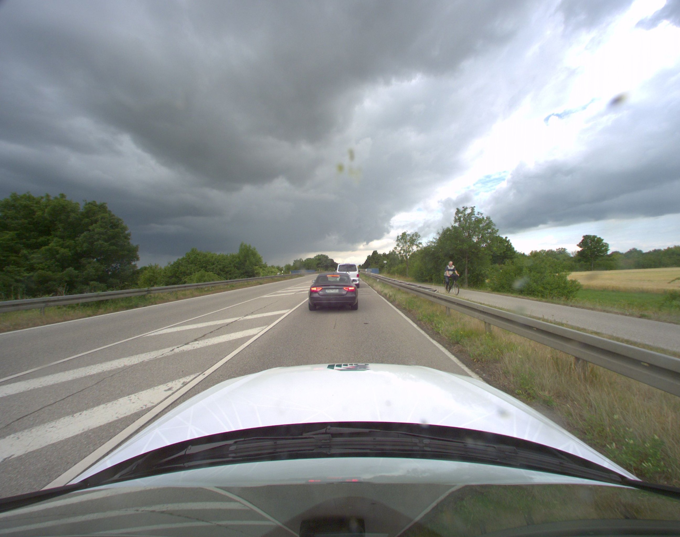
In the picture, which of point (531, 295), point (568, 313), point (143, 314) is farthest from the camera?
point (531, 295)

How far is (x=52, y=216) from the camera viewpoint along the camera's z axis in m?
18.6

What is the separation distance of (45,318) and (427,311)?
11.8m

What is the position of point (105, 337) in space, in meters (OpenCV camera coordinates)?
(-5.68, 1.64, 6.04)

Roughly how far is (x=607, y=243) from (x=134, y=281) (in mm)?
88479

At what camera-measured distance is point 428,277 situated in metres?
25.6

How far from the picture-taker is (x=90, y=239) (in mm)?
19555

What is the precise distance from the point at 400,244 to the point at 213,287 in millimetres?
22752

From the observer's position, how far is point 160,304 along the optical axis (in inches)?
467

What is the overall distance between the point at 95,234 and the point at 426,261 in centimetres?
2818

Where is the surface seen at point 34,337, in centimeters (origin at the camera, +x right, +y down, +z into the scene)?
(-738, 165, 605)

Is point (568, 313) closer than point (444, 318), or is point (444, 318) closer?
point (444, 318)

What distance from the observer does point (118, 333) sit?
639cm

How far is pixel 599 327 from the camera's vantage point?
20.2ft

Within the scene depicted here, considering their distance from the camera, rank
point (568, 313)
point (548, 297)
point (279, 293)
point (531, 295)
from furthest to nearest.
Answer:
1. point (279, 293)
2. point (531, 295)
3. point (548, 297)
4. point (568, 313)

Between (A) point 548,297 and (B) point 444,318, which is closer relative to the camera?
(B) point 444,318

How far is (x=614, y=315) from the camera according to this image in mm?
7538

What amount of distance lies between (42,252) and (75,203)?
4.73m

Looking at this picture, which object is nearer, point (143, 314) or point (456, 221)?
point (143, 314)

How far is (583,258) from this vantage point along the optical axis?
61.7m

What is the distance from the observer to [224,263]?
30.1 m

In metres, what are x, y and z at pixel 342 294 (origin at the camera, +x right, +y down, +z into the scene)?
(-0.07, 0.91, 8.63)

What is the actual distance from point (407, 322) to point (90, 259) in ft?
80.5
